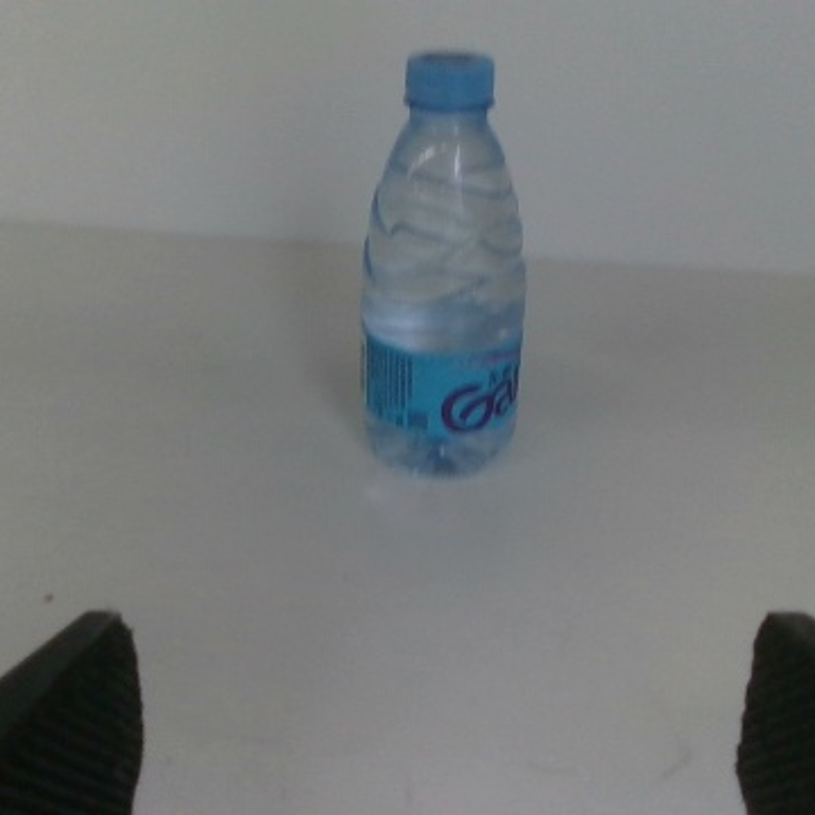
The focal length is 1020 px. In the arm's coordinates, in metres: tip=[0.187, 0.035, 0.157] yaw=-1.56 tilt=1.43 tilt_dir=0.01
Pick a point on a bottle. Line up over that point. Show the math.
Bottle: at (447, 270)
Spot straight below the gripper: below the picture
Error right in the picture ≈ 0.012 m
Error up in the picture ≈ 0.267 m
Picture right, in the arm's axes = (cos(yaw), sin(yaw)) = (cos(-1.56), sin(-1.56)) = (0.011, -1.000)
Picture up, in the arm's axes = (-sin(yaw), cos(yaw)) = (1.000, 0.011)
Move = error right × picture right + error up × picture up = 0.012 × (0.011, -1.000) + 0.267 × (1.000, 0.011) = (0.267, -0.009) m
Target = tip + move = (0.187, 0.035) + (0.267, -0.009) = (0.454, 0.026) m
Distance to move = √(0.267² + (-0.009)²) = 0.267 m
Lined up already (within 0.02 m)? 0.267 ≥ 0.02, so no
